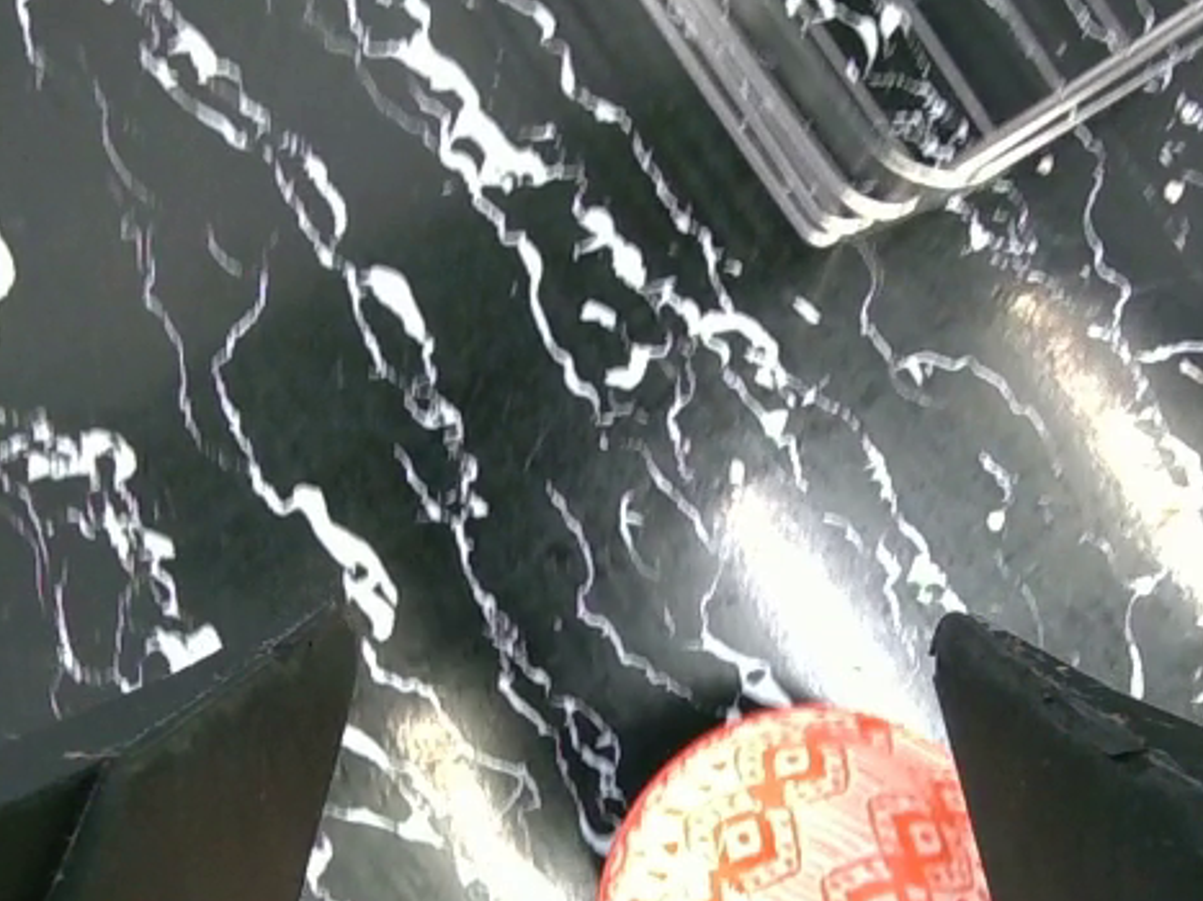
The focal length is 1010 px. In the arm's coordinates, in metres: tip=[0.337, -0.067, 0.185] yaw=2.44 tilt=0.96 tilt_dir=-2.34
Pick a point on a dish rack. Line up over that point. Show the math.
Dish rack: at (895, 34)
Where the gripper would land: (591, 612)
Error right in the picture ≈ 0.100 m
Error up in the picture ≈ 0.201 m
Picture right, in the arm's axes = (cos(yaw), sin(yaw)) = (cos(2.44), sin(2.44)) = (-0.764, 0.645)
Picture up, in the arm's axes = (-sin(yaw), cos(yaw)) = (-0.645, -0.764)
Move = error right × picture right + error up × picture up = 0.100 × (-0.764, 0.645) + 0.201 × (-0.645, -0.764) = (-0.206, -0.089) m
Target = tip + move = (0.337, -0.067) + (-0.206, -0.089) = (0.131, -0.156) m
Length of the move = √((-0.206)² + (-0.089)²) = 0.224 m
Lined up before moving (within 0.02 m)? 0.224 ≥ 0.02, so no
